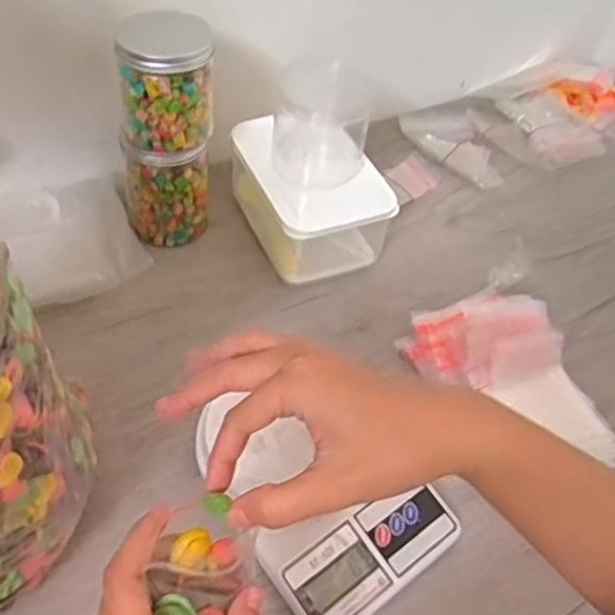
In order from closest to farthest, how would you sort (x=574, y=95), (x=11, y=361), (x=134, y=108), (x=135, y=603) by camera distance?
(x=135, y=603) → (x=11, y=361) → (x=134, y=108) → (x=574, y=95)

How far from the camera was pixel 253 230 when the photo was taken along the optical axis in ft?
2.504

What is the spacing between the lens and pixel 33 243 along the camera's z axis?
26.44 inches

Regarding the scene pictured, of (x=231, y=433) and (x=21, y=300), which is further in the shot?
(x=21, y=300)

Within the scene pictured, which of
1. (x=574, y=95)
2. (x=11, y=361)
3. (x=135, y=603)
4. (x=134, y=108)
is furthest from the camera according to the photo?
(x=574, y=95)

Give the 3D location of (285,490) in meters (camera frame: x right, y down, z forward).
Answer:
(-0.009, 0.074, 0.284)

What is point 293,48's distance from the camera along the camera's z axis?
0.786 m

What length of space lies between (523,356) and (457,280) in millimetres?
163

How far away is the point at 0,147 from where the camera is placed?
68.3 cm

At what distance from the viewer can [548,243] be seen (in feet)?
2.630

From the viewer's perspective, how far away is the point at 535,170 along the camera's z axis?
89.8cm

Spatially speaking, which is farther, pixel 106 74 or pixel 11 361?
pixel 106 74

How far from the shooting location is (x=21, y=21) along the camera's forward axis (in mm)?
604

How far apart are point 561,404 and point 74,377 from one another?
1.440 feet

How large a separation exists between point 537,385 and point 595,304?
0.180 metres

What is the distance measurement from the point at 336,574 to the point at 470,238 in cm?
44.7

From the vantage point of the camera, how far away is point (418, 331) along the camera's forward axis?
67.1 centimetres

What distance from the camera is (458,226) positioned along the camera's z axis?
2.744 feet

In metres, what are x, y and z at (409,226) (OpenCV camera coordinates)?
(0.122, -0.098, 0.819)

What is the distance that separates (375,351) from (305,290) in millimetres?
97

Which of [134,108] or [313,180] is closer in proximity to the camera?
[134,108]

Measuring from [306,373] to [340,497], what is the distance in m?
0.052

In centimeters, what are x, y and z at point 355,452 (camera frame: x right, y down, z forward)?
(1.9, 5.9, 28.3)
